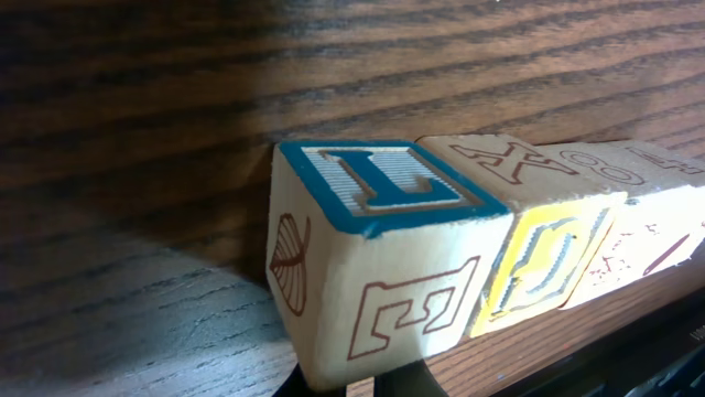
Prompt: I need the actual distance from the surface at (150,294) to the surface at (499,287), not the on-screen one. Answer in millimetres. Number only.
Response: 64

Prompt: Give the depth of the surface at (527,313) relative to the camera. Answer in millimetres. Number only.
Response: 71

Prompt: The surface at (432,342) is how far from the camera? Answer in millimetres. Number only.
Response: 61

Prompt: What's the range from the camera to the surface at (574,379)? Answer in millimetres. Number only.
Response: 199

